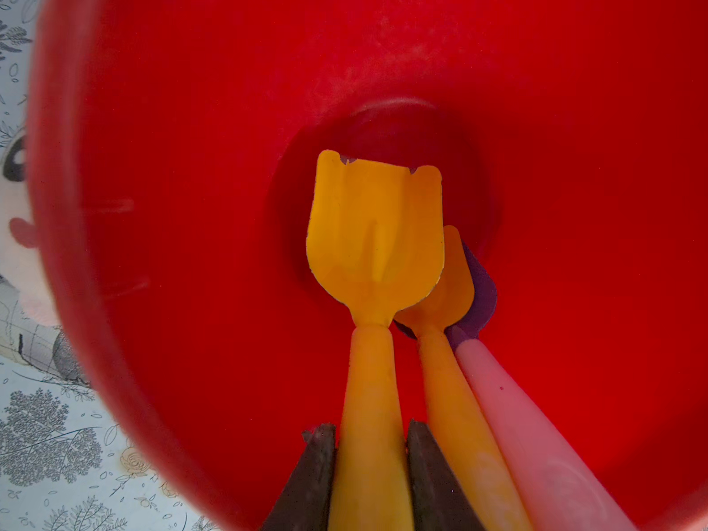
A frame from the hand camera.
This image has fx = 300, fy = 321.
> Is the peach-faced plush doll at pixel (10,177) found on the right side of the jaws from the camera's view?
No.
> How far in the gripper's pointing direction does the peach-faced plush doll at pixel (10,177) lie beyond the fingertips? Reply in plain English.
The forward offset of the peach-faced plush doll at pixel (10,177) from the gripper's fingertips along the gripper's pointing direction is 75 millimetres.
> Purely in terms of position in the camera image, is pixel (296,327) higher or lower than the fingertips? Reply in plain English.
In the camera image, pixel (296,327) appears higher than the fingertips.
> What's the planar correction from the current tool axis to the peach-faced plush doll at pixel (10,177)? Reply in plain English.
To line the gripper up with the peach-faced plush doll at pixel (10,177) in its own frame, it should move 160 millimetres left and 60 millimetres up.
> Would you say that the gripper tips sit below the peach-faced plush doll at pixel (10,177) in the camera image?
Yes.
